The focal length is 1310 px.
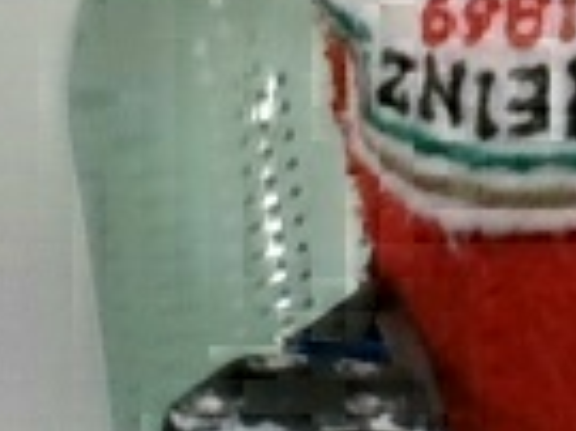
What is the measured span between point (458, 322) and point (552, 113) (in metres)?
0.026

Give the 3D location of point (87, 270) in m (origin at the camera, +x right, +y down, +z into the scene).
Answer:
(-0.055, 0.015, 0.365)

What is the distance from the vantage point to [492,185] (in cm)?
13.4

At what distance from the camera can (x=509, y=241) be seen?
0.136 meters

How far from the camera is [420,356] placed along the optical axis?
139 millimetres

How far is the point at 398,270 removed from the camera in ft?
0.476

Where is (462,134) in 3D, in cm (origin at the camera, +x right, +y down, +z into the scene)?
(1.8, -0.8, 13.3)

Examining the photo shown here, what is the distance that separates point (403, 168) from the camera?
0.138 m

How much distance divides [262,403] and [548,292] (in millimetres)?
33

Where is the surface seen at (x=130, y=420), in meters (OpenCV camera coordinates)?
(-0.043, 0.055, 0.369)

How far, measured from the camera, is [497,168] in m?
0.133

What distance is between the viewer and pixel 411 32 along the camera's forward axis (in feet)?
0.430

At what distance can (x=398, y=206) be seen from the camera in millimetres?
141

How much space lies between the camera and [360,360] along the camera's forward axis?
0.136 metres
